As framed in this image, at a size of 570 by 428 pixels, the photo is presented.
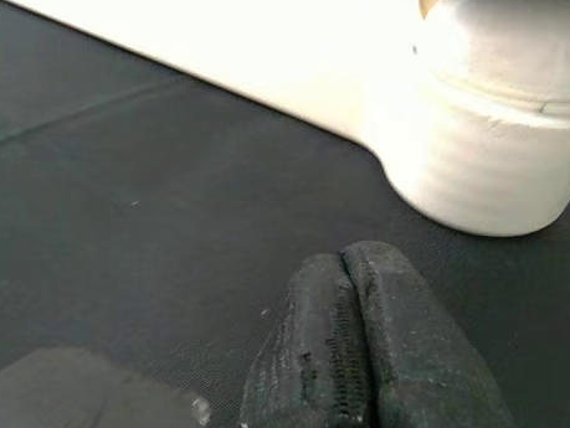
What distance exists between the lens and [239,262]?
0.17m

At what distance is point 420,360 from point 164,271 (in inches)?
4.88

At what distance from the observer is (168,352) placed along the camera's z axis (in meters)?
0.14

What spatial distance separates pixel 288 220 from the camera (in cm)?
19.0

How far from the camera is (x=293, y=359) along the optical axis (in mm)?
64

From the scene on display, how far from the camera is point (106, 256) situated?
0.18 meters

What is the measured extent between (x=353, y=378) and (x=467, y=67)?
0.12 meters

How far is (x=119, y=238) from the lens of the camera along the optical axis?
18.2 cm

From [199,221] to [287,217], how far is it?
0.107 ft

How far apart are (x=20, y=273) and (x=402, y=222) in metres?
0.13

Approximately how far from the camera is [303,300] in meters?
0.07

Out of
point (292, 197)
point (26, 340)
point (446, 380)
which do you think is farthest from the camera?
point (292, 197)

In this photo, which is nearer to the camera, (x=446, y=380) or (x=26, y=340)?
(x=446, y=380)

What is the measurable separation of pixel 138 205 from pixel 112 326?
0.200 ft

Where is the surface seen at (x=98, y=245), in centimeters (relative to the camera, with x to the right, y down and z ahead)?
(-6.5, 1.1, 18.0)

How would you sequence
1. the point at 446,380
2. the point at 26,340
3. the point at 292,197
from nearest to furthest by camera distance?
the point at 446,380, the point at 26,340, the point at 292,197

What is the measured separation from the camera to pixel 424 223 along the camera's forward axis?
18.9 centimetres

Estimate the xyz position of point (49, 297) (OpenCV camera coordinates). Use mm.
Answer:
(-74, 26, 161)

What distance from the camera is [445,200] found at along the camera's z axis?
0.18 metres

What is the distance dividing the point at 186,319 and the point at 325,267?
0.08 meters

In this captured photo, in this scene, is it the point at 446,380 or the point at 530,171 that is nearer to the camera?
the point at 446,380

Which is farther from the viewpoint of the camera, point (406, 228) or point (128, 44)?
point (128, 44)

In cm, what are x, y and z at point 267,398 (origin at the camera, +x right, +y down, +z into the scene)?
(-0.2, 2.3, 6.2)
